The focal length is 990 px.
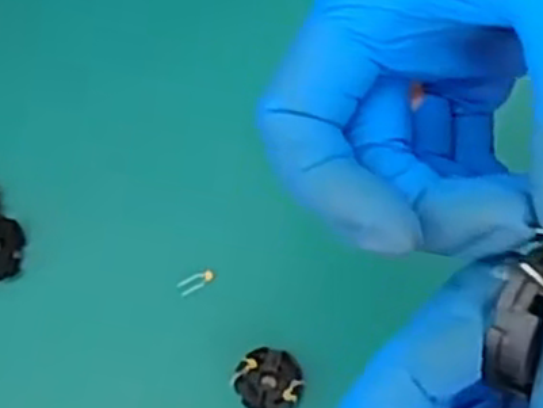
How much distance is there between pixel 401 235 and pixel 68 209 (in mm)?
349

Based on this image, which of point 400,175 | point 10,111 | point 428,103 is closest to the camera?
point 400,175

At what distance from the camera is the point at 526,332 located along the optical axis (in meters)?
0.200

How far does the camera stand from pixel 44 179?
52.9 cm

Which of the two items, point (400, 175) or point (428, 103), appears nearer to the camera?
point (400, 175)

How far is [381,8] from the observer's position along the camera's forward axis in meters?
0.211

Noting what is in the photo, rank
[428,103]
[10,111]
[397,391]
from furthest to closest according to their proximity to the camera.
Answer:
1. [10,111]
2. [428,103]
3. [397,391]

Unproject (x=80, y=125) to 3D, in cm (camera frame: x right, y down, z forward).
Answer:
(-10.5, -4.3, 53.9)

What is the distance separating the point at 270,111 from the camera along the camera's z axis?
0.712 ft

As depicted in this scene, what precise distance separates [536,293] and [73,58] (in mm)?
394

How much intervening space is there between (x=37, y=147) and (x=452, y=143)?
33.5 centimetres

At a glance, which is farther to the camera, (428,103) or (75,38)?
(75,38)

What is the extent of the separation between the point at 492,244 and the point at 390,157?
3.0 centimetres

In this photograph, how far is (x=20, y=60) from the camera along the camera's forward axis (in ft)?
1.775

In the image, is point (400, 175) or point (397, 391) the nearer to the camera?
point (397, 391)

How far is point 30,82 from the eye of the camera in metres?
0.539

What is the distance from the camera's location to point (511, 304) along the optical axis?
20.2 centimetres

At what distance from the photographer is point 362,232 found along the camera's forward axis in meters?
0.206

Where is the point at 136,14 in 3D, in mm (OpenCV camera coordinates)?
(-77, -107, 553)

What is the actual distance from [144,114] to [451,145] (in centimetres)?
32.5

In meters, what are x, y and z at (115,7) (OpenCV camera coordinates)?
(-0.088, -0.111, 0.552)

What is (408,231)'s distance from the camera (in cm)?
20.7

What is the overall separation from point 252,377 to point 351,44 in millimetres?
286
